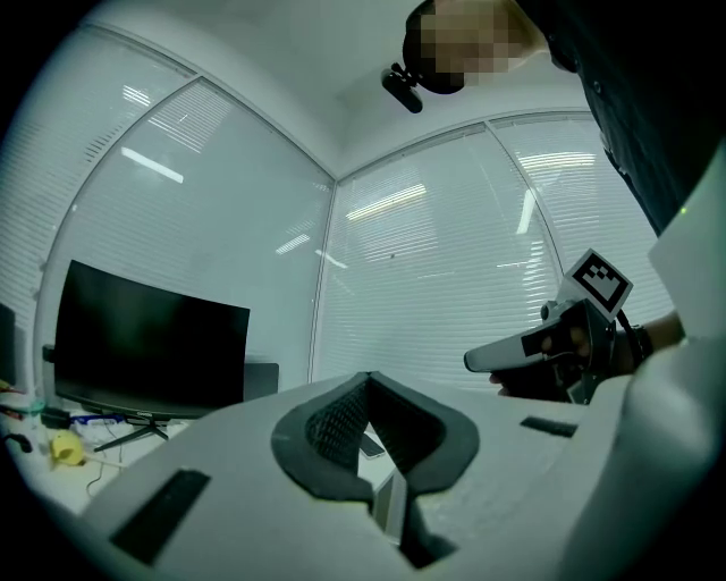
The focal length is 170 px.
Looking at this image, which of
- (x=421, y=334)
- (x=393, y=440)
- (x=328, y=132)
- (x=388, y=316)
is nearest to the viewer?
(x=393, y=440)

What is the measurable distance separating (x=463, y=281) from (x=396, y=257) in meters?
0.329

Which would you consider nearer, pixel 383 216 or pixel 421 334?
pixel 421 334

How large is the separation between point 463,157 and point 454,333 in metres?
0.933

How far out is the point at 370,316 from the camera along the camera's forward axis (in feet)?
2.656

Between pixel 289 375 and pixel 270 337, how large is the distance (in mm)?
230

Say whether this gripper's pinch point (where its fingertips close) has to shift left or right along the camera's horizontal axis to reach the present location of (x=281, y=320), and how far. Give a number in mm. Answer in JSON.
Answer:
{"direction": "left", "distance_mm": 422}

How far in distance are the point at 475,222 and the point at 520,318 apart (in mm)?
426

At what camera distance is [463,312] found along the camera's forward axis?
590 millimetres

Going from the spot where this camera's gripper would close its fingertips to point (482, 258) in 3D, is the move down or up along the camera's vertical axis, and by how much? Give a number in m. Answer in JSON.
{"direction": "up", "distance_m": 0.178}

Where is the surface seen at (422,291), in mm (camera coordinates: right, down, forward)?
(246, 6, 700)

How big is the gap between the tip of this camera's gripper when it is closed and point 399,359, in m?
0.631

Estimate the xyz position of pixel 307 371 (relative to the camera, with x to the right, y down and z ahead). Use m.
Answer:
(-0.319, 0.466, 0.890)

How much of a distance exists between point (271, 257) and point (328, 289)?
371 millimetres

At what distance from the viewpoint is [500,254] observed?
21.87 inches

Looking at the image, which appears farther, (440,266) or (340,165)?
(340,165)

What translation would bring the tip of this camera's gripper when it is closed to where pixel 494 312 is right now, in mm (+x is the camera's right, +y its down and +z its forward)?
(459, 30, 419)

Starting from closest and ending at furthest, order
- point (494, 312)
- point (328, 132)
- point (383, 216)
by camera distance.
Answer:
point (494, 312) → point (383, 216) → point (328, 132)

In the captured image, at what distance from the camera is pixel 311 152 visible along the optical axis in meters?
1.005

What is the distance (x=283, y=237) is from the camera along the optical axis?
2.775ft

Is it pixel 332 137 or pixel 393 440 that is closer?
pixel 393 440

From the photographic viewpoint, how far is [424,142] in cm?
88.6

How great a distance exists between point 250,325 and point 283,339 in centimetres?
18.6

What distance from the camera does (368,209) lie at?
3.287ft

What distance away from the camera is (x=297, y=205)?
36.75 inches

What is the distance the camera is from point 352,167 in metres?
1.224

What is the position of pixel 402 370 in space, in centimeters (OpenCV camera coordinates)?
(15.6, 33.4, 65.9)
